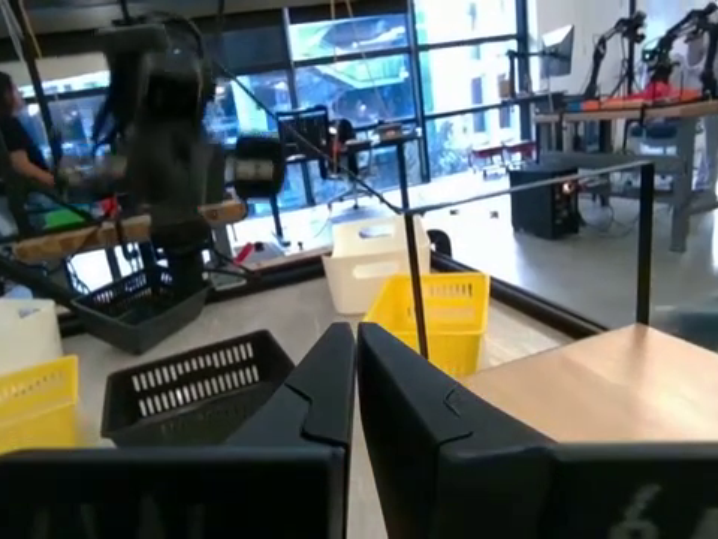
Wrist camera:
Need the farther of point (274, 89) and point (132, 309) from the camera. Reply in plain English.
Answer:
Point (274, 89) is the farther one.
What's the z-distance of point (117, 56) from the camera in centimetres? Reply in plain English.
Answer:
37.4 cm, roughly.
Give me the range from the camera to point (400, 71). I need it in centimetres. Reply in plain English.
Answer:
It's roughly 356.5 cm from the lens.
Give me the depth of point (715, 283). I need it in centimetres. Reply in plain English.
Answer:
That's 226.2 cm.
